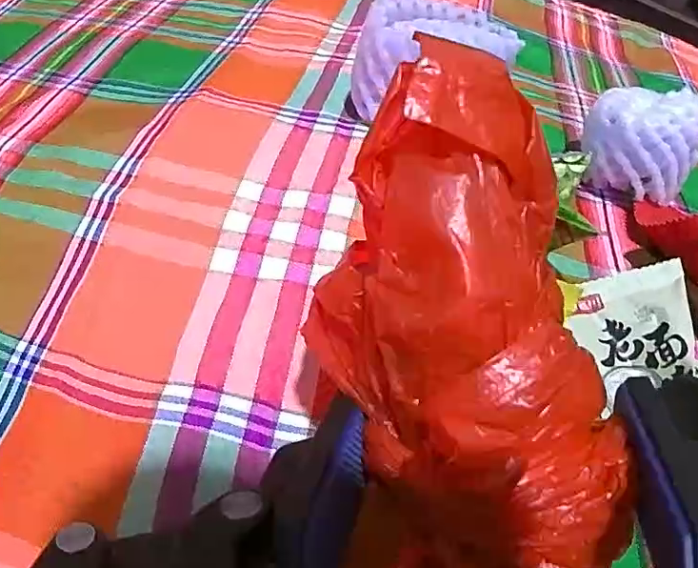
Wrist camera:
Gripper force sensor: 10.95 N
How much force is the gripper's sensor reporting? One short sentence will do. The gripper force sensor reads 10.95 N.
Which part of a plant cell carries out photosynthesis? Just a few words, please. The chloroplast
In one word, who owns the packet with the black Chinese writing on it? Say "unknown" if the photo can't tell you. Unknown
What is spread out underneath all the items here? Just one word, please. Tablecloth
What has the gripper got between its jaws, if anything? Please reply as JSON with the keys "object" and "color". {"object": "plastic bag", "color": "red"}
Please tell me the depth of the crumpled red plastic bag at (x=467, y=336) as seen from the camera. Answer in cm. Roughly is fine. About 9 cm from the camera.
The beige wrapper at (x=641, y=336) — depth? Answer in cm. Roughly is fine. 18 cm from the camera.
